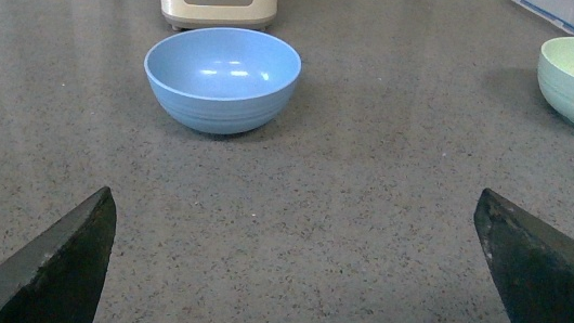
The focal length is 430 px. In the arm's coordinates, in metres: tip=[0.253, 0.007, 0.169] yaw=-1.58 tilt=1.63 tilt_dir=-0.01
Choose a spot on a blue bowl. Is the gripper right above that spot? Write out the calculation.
Blue bowl: at (222, 78)
Where the gripper would land: below the picture
Error right in the picture ≈ -0.034 m
Error up in the picture ≈ 0.335 m
Picture right, in the arm's axes = (cos(yaw), sin(yaw)) = (cos(-1.58), sin(-1.58)) = (-0.009, -1.000)
Picture up, in the arm's axes = (-sin(yaw), cos(yaw)) = (1.000, -0.009)
Move = error right · picture right + error up · picture up = -0.034 · (-0.009, -1.000) + 0.335 · (1.000, -0.009) = (0.335, 0.031) m
New position = tip + move = (0.253, 0.007) + (0.335, 0.031) = (0.588, 0.038) m
Length of the move = √(0.335² + 0.031²) = 0.336 m
Lined up (within 0.02 m)? 0.336 ≥ 0.02, so no
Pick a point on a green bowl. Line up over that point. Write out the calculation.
Green bowl: at (572, 80)
Where the gripper would land: below the picture
Error right in the picture ≈ 0.286 m
Error up in the picture ≈ 0.280 m
Picture right, in the arm's axes = (cos(yaw), sin(yaw)) = (cos(-1.58), sin(-1.58)) = (-0.009, -1.000)
Picture up, in the arm's axes = (-sin(yaw), cos(yaw)) = (1.000, -0.009)
Move = error right · picture right + error up · picture up = 0.286 · (-0.009, -1.000) + 0.280 · (1.000, -0.009) = (0.277, -0.289) m
New position = tip + move = (0.253, 0.007) + (0.277, -0.289) = (0.530, -0.282) m
Length of the move = √(0.277² + (-0.289)²) = 0.400 m
Lined up to begin with (within 0.02 m)? 0.400 ≥ 0.02, so no
